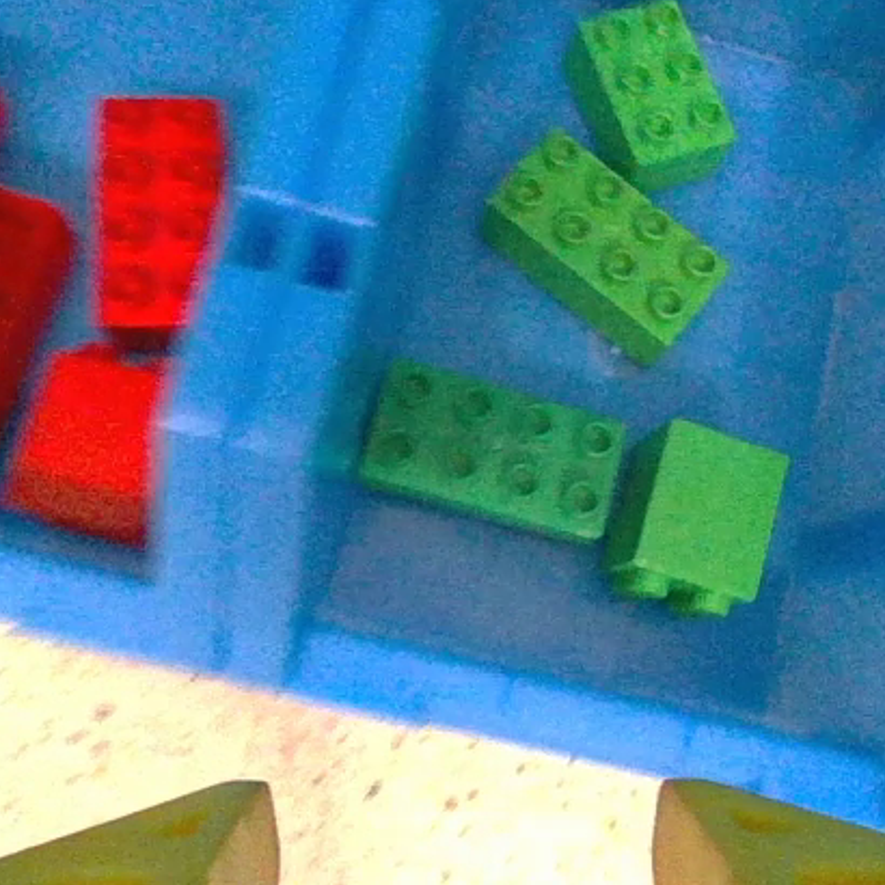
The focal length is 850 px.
Prompt: If a hand at the photo's centre reaches for the green lego at pixel column 644, row 89, does it go right or left?
Response: Right.

Prompt: In a frame centered on the green brick at pixel column 456, row 441 with image x pointing right, is the x coordinate of the green lego at pixel column 644, row 89 positive or negative?
Response: Positive.

Prompt: Starting a slow upward pan at the bottom of the picture, which would a viewer see before the other: the green lego at pixel column 644, row 89 or the green brick at pixel column 456, row 441?
Response: The green brick.

